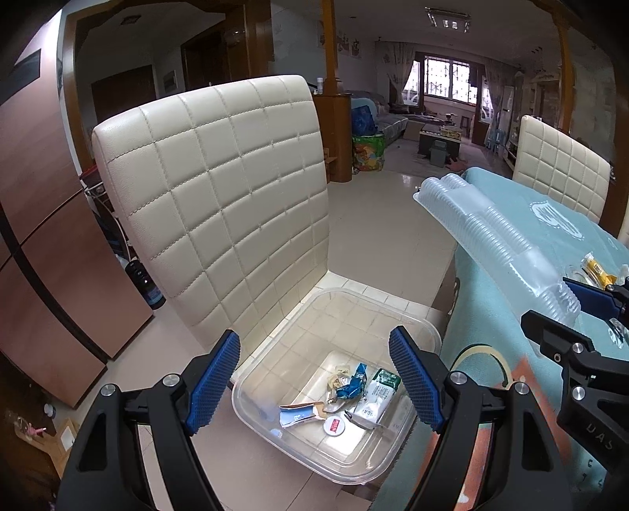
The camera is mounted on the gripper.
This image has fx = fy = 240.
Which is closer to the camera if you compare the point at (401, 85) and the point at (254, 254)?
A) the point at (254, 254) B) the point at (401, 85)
A
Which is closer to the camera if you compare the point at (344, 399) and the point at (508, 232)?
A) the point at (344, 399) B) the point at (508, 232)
B
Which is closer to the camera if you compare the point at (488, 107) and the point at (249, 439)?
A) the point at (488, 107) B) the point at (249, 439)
B
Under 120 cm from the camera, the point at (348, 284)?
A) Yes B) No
A
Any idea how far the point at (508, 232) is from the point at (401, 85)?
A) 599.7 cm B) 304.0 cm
A
